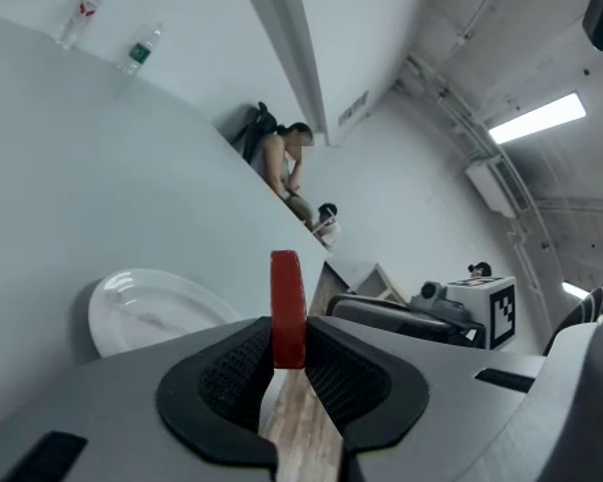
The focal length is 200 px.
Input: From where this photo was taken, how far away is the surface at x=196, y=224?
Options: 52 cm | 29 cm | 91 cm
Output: 29 cm
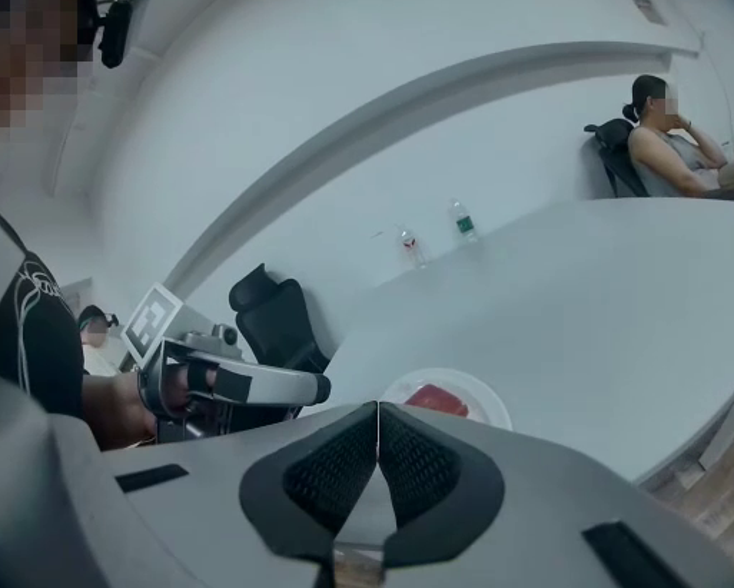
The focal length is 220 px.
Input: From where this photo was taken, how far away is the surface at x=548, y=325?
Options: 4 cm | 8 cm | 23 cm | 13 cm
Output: 23 cm
